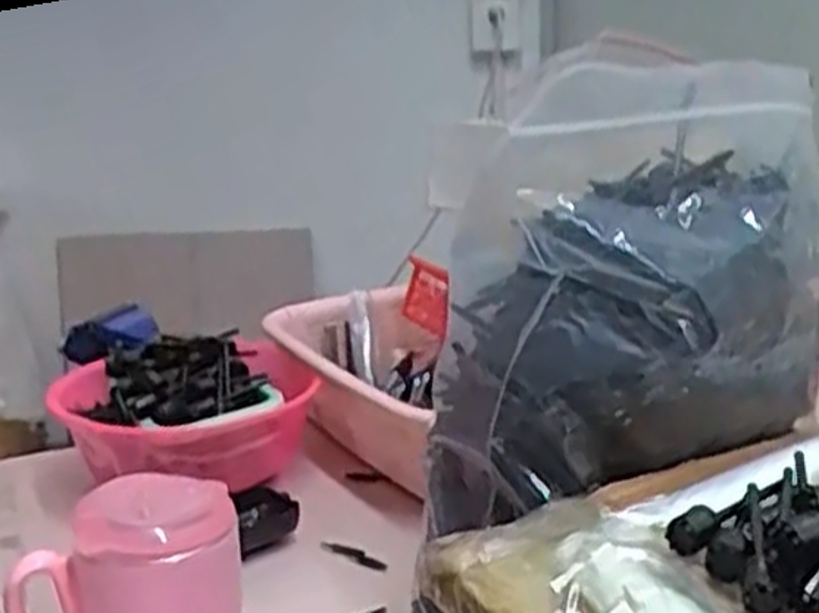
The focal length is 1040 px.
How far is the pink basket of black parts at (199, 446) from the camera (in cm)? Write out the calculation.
Edges: (58, 422), (320, 379)
True size ≈ 19.9 cm
Apparent size = sqrt((320 - 58)^2 + (422 - 379)^2) = 266 px
Depth = focal length * true size / apparent size = 1040 * 19.9 / 266 = 77.8 cm
